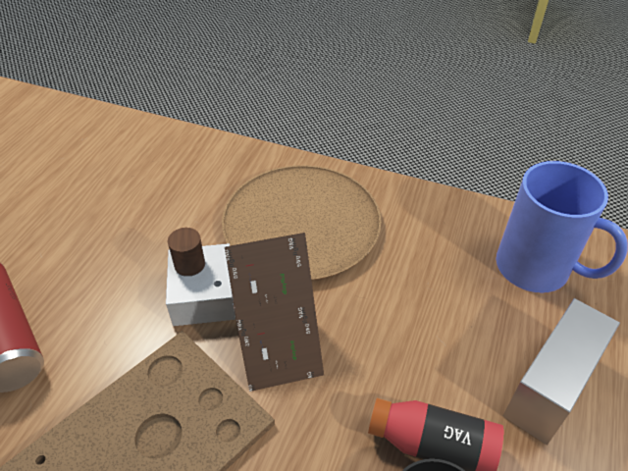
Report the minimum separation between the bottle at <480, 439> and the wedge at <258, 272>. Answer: 60 mm
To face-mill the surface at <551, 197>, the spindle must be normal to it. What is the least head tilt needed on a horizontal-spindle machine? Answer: 0°
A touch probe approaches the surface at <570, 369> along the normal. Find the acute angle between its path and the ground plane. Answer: 90°
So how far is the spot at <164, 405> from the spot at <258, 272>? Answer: 144 mm
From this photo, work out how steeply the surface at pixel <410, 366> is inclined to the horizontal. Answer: 0°
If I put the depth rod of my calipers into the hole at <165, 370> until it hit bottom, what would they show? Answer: 4 mm
